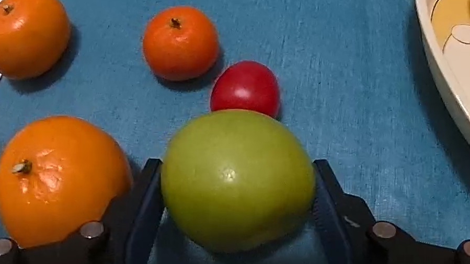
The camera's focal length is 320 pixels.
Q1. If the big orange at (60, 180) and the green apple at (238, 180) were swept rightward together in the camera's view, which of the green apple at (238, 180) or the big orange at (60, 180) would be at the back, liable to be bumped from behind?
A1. the big orange

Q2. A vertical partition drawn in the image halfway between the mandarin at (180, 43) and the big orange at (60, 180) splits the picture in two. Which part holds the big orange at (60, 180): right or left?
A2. left

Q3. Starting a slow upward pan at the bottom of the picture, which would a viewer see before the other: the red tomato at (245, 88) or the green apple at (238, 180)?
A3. the green apple

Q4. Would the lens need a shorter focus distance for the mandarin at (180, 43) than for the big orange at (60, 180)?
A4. no

